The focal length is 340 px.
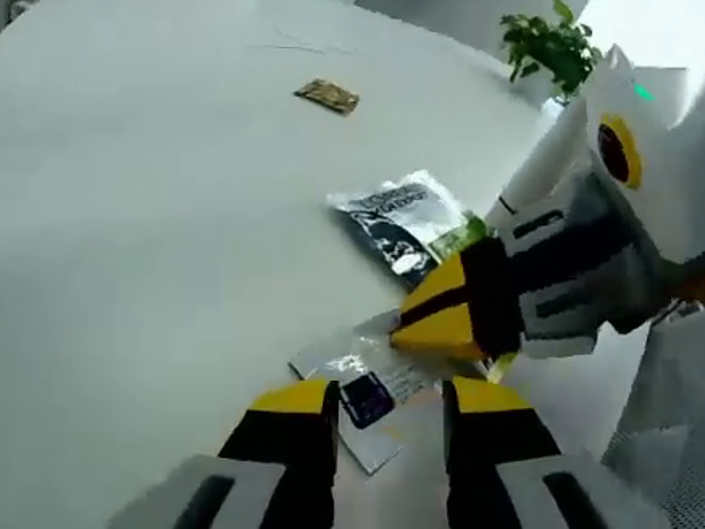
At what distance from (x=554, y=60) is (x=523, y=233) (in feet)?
3.102

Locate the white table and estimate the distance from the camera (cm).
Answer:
(104, 194), 16.7 cm

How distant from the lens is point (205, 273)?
0.166 m

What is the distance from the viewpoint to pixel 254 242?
19.0cm

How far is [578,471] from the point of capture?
0.171 ft

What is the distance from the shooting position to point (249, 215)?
0.200m

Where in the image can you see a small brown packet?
(326, 95)

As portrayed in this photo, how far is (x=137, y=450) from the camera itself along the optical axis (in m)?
0.103

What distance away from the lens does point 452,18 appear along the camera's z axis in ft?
7.642

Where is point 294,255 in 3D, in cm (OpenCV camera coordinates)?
(-3.3, -0.5, 19.4)

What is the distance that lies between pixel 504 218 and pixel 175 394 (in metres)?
0.257

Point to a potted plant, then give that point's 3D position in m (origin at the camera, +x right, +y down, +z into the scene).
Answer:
(549,47), at (0.561, -0.614, 0.714)

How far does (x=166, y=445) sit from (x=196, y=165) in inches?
6.90

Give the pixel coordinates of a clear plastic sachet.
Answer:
(346, 365)

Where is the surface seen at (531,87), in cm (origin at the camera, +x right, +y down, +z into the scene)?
(53.9, -52.7, 82.9)

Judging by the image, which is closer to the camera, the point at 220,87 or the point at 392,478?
the point at 392,478

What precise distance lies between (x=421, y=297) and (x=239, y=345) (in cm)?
9.3

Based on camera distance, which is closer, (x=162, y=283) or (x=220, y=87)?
(x=162, y=283)

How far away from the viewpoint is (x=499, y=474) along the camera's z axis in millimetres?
60

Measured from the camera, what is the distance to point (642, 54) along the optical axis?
133.6 centimetres

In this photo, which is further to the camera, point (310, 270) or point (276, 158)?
point (276, 158)
